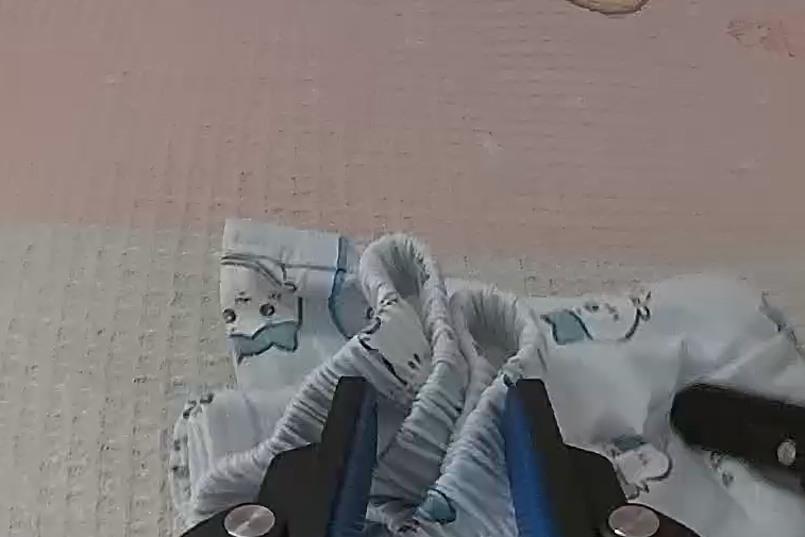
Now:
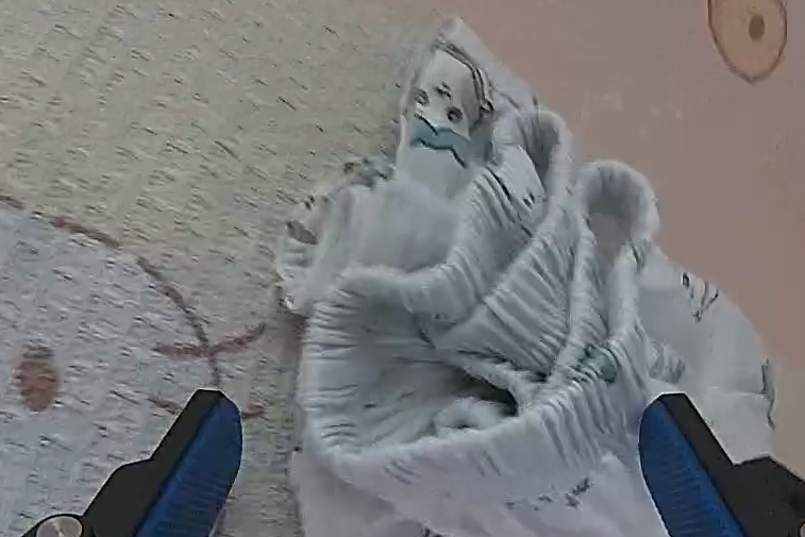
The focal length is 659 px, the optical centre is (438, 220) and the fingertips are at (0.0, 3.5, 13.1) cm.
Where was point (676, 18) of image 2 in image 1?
[524, 12]
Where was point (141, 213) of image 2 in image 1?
[71, 529]
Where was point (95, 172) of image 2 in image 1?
[31, 515]
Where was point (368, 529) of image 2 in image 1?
out of view
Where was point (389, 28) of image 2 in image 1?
[210, 254]
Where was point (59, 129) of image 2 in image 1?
out of view
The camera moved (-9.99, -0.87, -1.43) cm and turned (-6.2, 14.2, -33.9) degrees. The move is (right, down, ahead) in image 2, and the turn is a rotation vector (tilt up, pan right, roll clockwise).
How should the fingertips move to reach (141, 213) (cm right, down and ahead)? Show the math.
In image 1: (71, 529)
Lens distortion: too large to triangulate
Estimated depth ≈ 13.8 cm
Right of the camera ≈ -6.7 cm
Down from the camera ≈ -0.2 cm
Offset = (right, down, depth) - fingertips = (-6.7, -0.2, 13.8) - (0.0, 3.5, 13.1) = (-6.7, -3.7, 0.7) cm
Would the fingertips close on that exact spot? no
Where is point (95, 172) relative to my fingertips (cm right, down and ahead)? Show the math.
In image 1: (31, 515)
Lens distortion: too large to triangulate
Estimated depth ≈ 13.4 cm
Right of the camera ≈ -7.8 cm
Down from the camera ≈ -1.1 cm
Offset = (right, down, depth) - fingertips = (-7.8, -1.1, 13.4) - (0.0, 3.5, 13.1) = (-7.8, -4.6, 0.3) cm
Would the fingertips close on that exact spot? no
